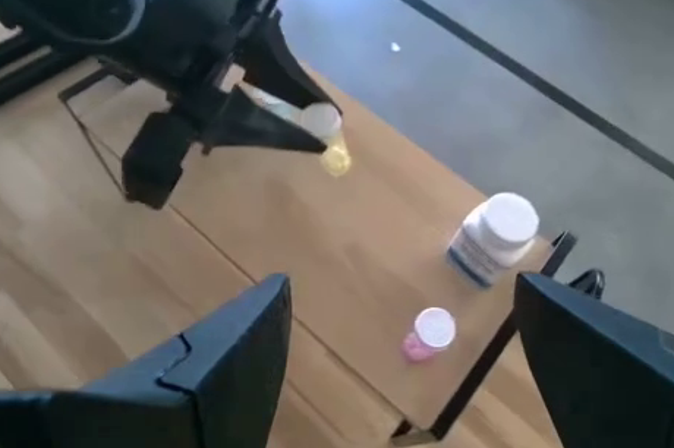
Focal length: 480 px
Could you work out the 3D offset from the gripper's fingertips to the white bottle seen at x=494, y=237? Three numbers please, in cm, along the camera axes: x right, y up, z backward.
Answer: [7.8, -0.2, -21.8]
